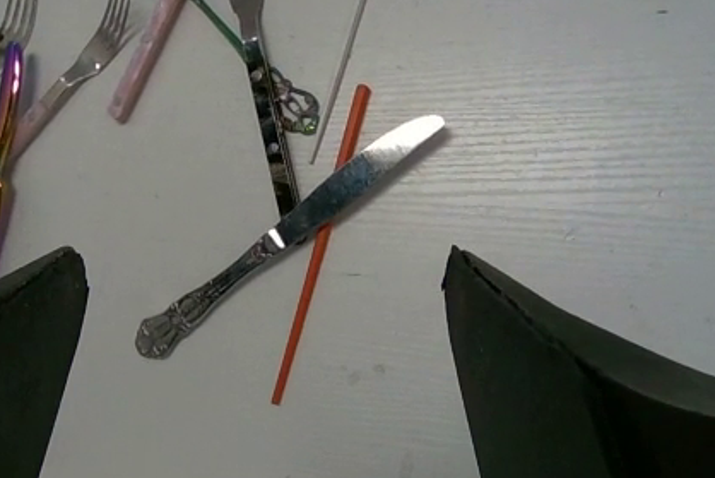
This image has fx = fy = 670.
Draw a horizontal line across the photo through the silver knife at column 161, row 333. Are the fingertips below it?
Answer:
No.
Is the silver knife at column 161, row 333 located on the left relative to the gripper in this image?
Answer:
Yes.
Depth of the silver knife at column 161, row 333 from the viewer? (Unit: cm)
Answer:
41.4
